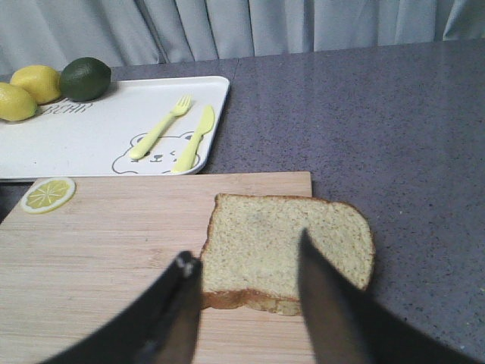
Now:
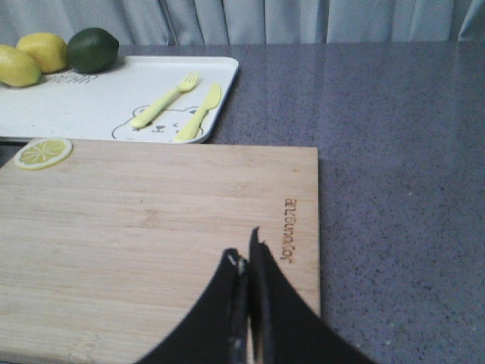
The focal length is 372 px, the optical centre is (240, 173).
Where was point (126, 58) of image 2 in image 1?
[119, 82]
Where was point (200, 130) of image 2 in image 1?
[197, 157]
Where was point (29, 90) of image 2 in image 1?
[27, 124]
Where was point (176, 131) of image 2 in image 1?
[174, 160]
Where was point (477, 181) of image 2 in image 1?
[464, 195]
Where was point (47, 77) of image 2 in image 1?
[43, 108]
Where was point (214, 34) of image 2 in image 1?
[203, 50]
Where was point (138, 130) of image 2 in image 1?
[137, 161]
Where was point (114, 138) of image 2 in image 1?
[114, 172]
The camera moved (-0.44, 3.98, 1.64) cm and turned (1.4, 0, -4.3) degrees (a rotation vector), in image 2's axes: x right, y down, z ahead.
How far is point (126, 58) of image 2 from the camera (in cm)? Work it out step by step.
In image 1: (119, 82)
Lens distortion: small
Without the rotation = (119, 82) rotated by (-1.4, 0, 4.3) degrees = (126, 83)
Parallax in y = 83 − 58 = 25 px
Pixels from centre = 83 − 173 = -90 px
Depth = (focal length × move down − pixels from centre × move ahead) / parallax = (372 × 3.98 − (-90) × 1.64) / 25 = (1480.56 − (-147.6)) / 25 = 1628.16 / 25 = 65.1 cm
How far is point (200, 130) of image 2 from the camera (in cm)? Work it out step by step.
In image 1: (197, 157)
Lens distortion: small
Without the rotation = (197, 157) rotated by (-1.4, 0, 4.3) degrees = (198, 163)
Parallax in y = 163 − 130 = 33 px
Pixels from centre = 163 − 173 = -10 px
Depth = (focal length × move down − pixels from centre × move ahead) / parallax = (372 × 3.98 − (-10) × 1.64) / 33 = (1480.56 − (-16.4)) / 33 = 1496.96 / 33 = 45.4 cm
